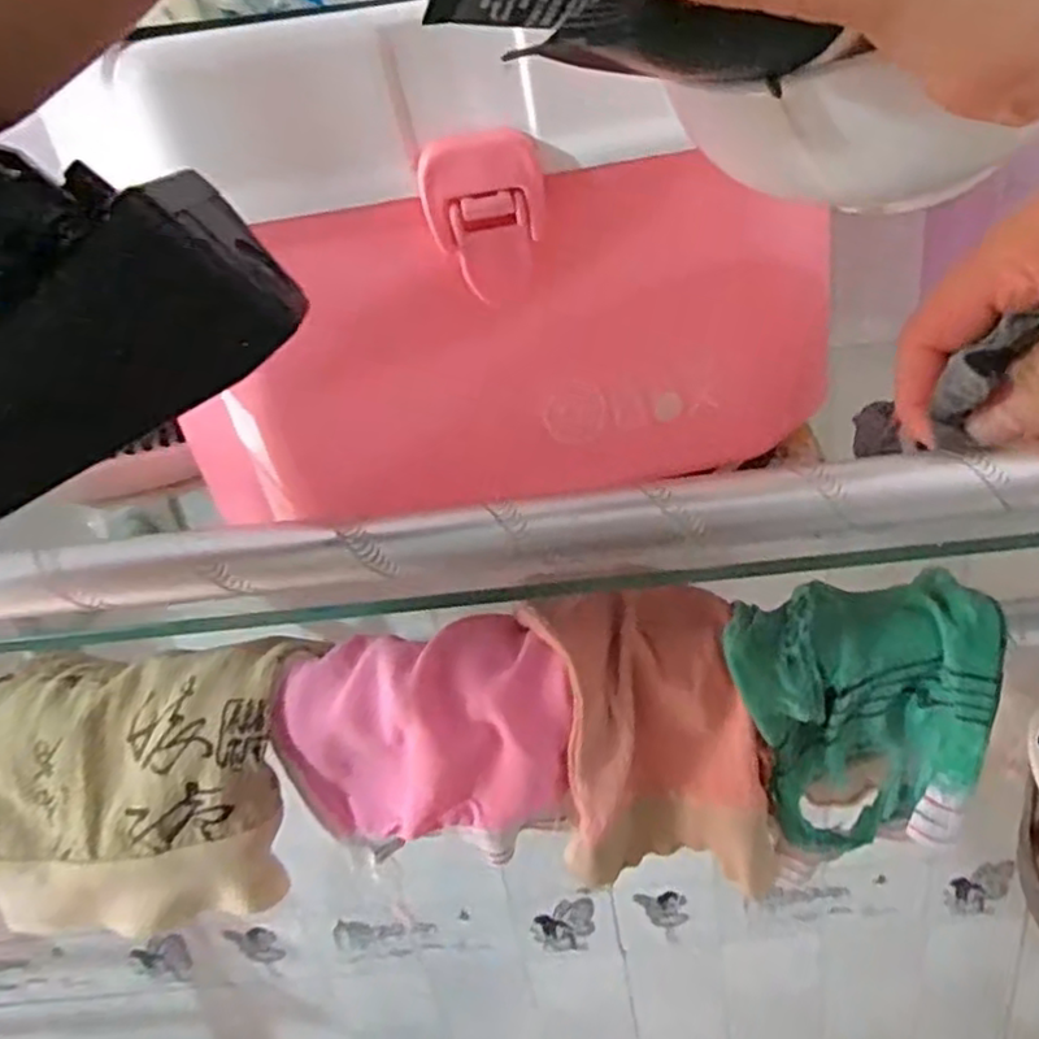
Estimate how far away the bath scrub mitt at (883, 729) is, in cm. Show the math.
Edge pixels: (819, 581), (821, 856)
Real span ≈ 10.6 cm
Span in pixels = √((821 − 819)² + (856 − 581)²) = 275 px
Focal length ≈ 810 px
Distance = focal length × real span ÷ span in pixels = 810 × 10.6 ÷ 275 = 31.2 cm
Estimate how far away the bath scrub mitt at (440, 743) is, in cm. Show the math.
Edge pixels: (272, 730), (572, 730)
Real span ≈ 11.6 cm
Span in pixels = 572 − 272 = 300 px
Distance = focal length × real span ÷ span in pixels = 810 × 11.6 ÷ 300 = 31.3 cm
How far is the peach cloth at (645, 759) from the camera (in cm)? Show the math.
Edge pixels: (686, 585), (749, 895)
Real span ≈ 12.2 cm
Span in pixels = √((749 − 686)² + (895 − 585)²) = 316 px
Distance = focal length × real span ÷ span in pixels = 810 × 12.2 ÷ 316 = 31.3 cm
